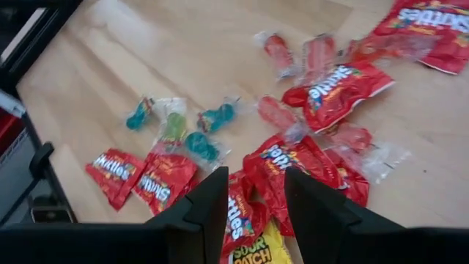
[INFO] depth at the yellow packet at (256, 251) (m): 0.204
[INFO] Image vertical correction to aim the gripper at the yellow packet at (256, 251): down
